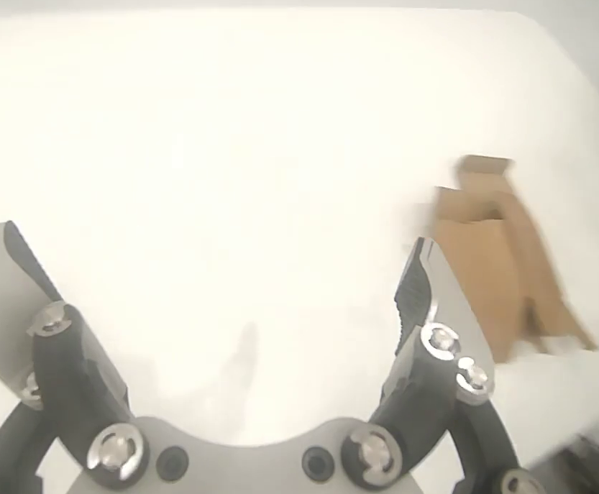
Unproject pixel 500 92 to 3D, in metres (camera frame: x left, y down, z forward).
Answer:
(-0.298, -0.229, 0.528)

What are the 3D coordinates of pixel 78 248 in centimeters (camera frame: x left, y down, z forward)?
(18.7, 0.2, 26.8)

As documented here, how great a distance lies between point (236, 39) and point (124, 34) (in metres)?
0.139

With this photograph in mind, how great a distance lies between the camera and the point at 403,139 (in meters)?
0.429

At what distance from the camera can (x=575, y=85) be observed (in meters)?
0.599

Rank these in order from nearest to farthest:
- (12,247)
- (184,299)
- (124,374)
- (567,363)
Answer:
(12,247) → (124,374) → (184,299) → (567,363)

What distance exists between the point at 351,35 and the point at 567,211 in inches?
14.46

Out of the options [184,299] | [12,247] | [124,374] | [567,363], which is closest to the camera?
[12,247]

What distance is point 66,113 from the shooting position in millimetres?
312

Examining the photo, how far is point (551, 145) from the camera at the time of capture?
19.96 inches

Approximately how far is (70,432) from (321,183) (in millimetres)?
331

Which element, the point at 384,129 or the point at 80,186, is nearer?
the point at 80,186

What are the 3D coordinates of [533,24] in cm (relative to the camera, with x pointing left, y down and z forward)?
(-44.5, -41.8, 65.4)

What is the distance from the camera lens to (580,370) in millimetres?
369

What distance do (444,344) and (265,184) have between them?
0.914 feet

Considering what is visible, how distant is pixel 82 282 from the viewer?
0.851ft

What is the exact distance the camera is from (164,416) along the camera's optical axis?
24.2cm

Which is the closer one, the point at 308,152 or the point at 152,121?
the point at 152,121

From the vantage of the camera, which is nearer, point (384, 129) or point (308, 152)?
point (308, 152)

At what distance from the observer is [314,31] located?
1.542 ft

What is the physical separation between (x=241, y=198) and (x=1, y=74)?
0.966 ft

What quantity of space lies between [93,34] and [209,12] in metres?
0.154

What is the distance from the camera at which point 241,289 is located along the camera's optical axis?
297mm
